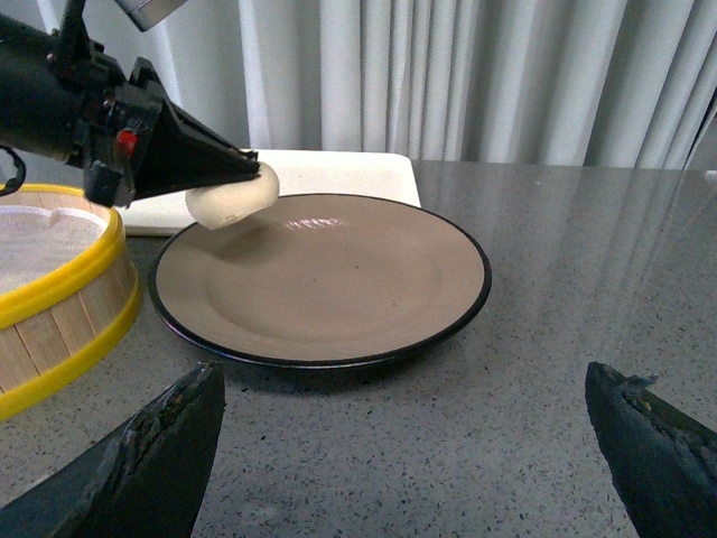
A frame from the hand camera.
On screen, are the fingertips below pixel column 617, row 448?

nope

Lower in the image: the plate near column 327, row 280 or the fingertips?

the fingertips

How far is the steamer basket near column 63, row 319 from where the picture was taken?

0.250 metres

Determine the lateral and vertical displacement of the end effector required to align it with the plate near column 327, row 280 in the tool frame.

left 0.032 metres / down 0.101 metres

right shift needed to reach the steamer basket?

nope

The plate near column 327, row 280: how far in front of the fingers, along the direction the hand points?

0.209 metres

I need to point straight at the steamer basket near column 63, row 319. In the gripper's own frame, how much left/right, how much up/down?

left 0.176 metres / down 0.078 metres

